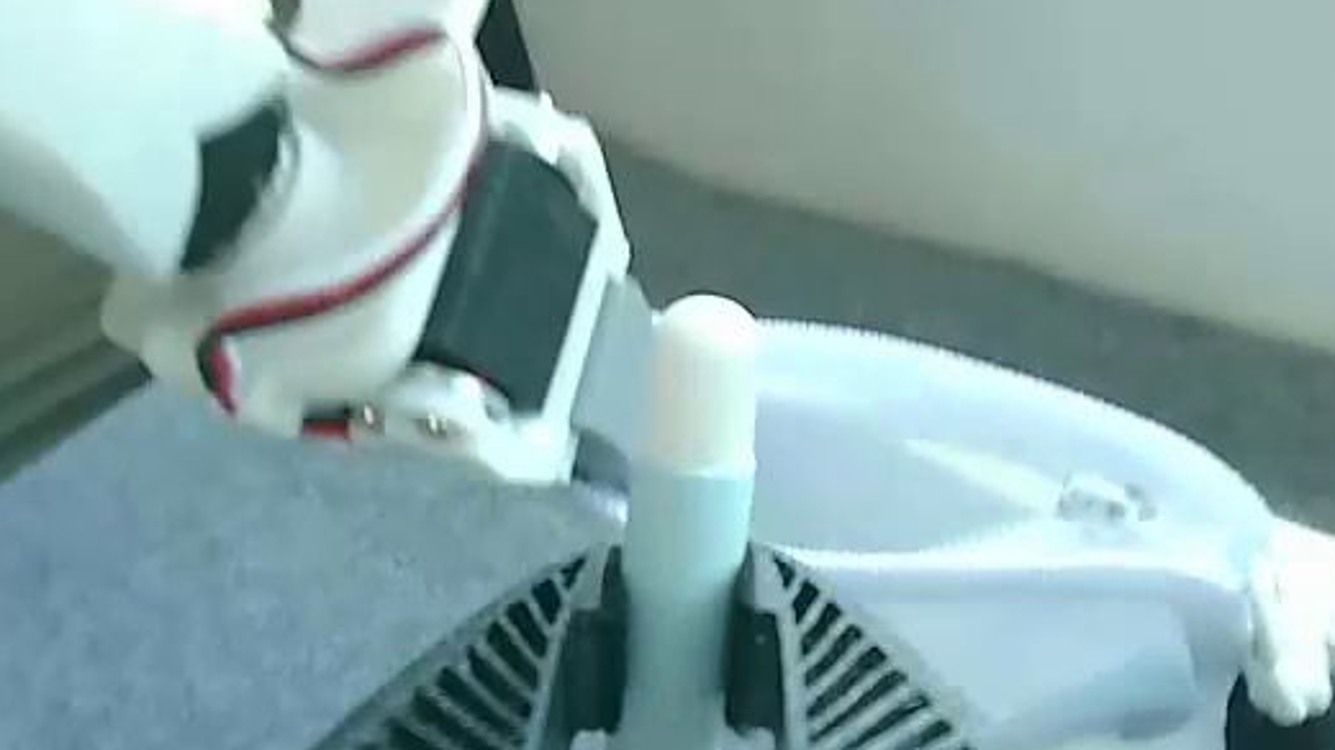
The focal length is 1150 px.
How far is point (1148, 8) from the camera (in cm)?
46.6
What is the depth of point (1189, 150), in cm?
48.9
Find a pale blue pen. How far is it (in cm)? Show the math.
Position in the image: (676, 514)
Edges: (628, 631), (727, 642)
Size in pixels = √((727 − 628)² + (642 − 631)²) = 100 px
Physical size ≈ 1.1 cm
Depth = focal length × physical size ÷ size in pixels = 1150 × 1.1 ÷ 100 = 12.7 cm
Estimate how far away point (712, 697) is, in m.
0.125
